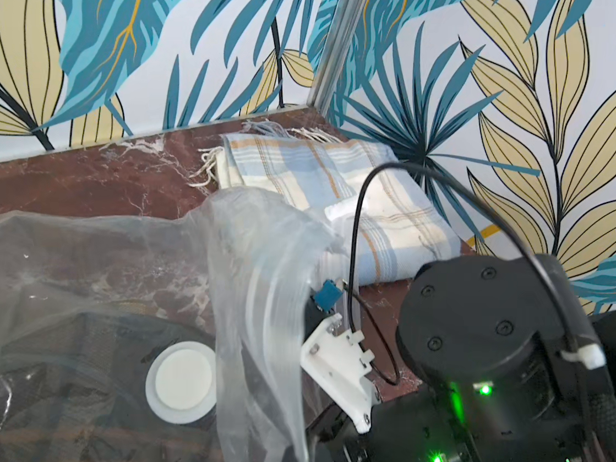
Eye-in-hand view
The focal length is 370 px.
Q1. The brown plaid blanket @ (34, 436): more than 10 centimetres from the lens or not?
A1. yes

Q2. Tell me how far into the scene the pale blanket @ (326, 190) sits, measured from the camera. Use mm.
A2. Roughly 557 millimetres from the viewpoint.

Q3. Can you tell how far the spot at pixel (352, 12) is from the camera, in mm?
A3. Close to 732 millimetres.

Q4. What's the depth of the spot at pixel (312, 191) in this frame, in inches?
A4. The camera is 21.5 inches from the spot at pixel (312, 191).

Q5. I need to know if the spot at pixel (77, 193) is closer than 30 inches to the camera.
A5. yes

